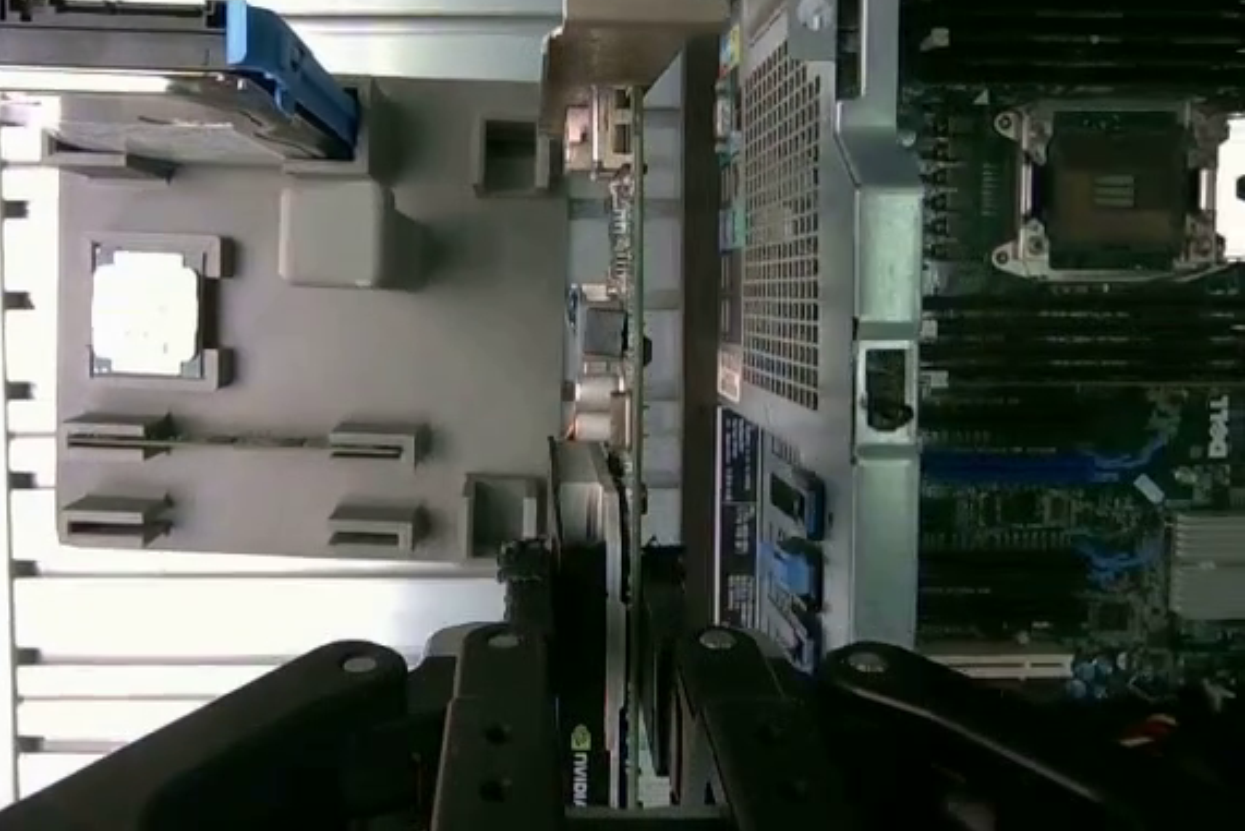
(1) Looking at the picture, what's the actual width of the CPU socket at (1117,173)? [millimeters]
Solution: That'd be about 80 mm.
